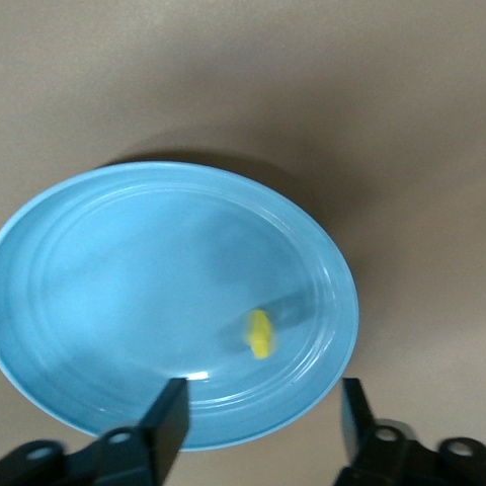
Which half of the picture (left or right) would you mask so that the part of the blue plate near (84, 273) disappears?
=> left
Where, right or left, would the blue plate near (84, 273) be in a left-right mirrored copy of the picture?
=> right
